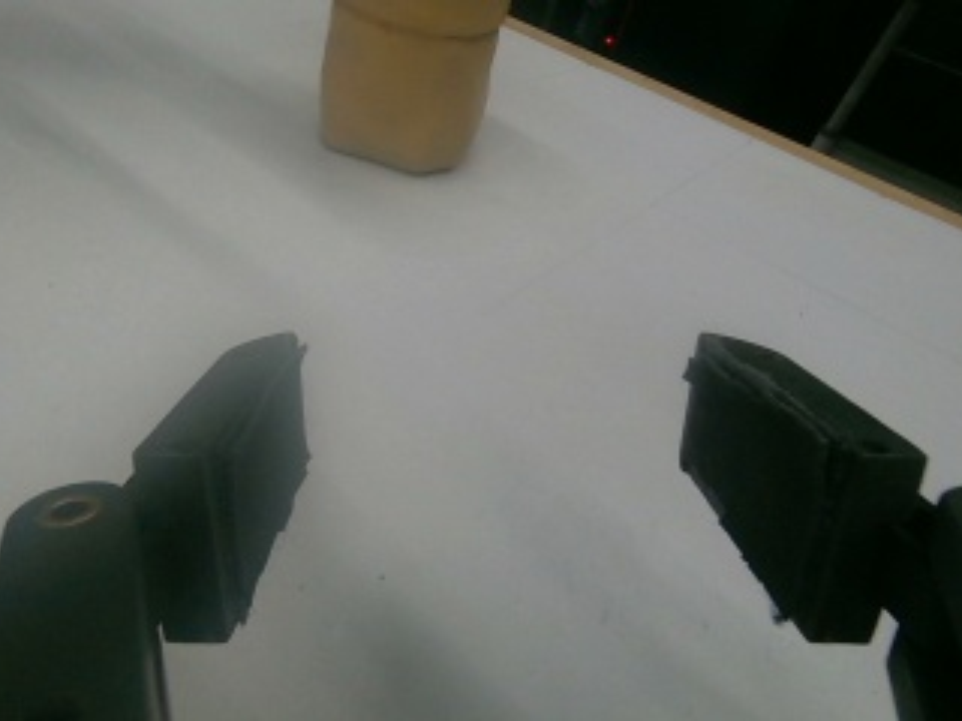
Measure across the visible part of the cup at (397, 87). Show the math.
Physical span ≈ 6.6 cm
Edge pixels: (323, 87), (488, 87)
Span in the image = 488 - 323 = 165 px
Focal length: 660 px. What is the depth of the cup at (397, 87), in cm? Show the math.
Depth = focal length * physical span / span in the image = 660 * 6.6 / 165 = 26.4 cm
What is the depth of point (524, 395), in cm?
18.8
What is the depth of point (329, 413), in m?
0.168
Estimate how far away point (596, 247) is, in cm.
26.0
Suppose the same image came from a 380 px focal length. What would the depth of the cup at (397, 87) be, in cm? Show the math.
Depth = focal length * physical span / span in the image = 380 * 6.6 / 165 = 15.2 cm
